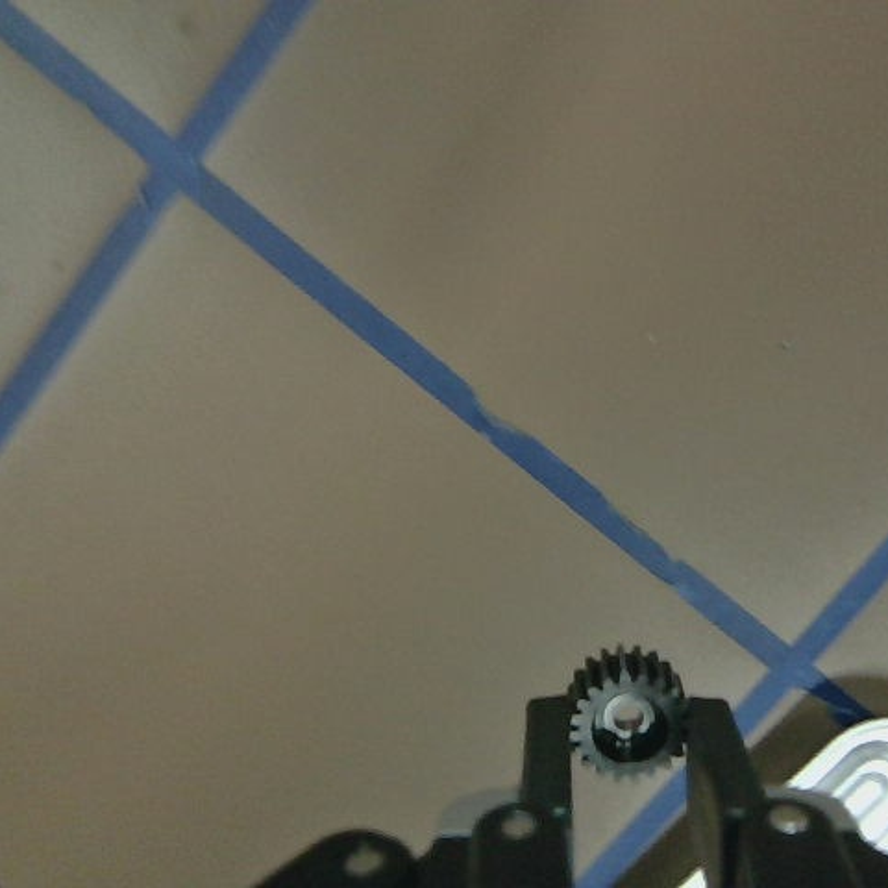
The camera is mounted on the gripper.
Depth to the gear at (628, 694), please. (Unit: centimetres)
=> approx. 15.6 centimetres
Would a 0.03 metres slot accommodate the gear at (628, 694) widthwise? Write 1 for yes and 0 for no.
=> 1
